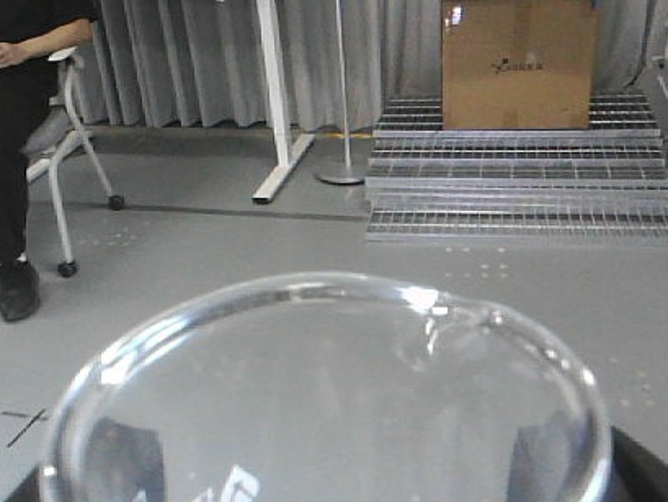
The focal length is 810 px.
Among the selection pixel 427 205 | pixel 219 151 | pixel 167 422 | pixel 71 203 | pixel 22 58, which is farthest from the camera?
pixel 219 151

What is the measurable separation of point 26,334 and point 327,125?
174.6 cm

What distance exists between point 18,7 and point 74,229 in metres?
0.754

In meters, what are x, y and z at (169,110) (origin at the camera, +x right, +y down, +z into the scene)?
(-0.753, -0.643, 3.713)

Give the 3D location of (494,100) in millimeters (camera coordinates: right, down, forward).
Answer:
(552, -519, 2796)

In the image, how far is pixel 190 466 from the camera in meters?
0.113

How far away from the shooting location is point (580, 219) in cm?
262.2

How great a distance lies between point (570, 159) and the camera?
270.3 centimetres

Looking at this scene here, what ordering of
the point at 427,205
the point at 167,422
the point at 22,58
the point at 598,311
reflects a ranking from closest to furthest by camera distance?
the point at 167,422, the point at 598,311, the point at 22,58, the point at 427,205

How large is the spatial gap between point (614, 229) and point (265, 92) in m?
1.674

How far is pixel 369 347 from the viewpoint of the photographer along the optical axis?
123 millimetres

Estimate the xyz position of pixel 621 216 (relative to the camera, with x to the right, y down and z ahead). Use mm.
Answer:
(928, -111, 2608)

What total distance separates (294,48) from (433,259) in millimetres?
1388

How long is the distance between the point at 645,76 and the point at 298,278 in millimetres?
3473

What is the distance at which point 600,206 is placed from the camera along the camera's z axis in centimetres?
261.2

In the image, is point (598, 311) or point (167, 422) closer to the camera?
point (167, 422)

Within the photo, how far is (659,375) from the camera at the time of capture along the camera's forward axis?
190.6 centimetres

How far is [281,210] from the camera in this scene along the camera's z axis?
288.8cm

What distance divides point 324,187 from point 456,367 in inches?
115.56

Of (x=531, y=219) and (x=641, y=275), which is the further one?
(x=531, y=219)

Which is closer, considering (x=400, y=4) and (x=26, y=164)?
(x=26, y=164)

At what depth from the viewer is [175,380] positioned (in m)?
0.116

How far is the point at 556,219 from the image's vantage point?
263.3 cm
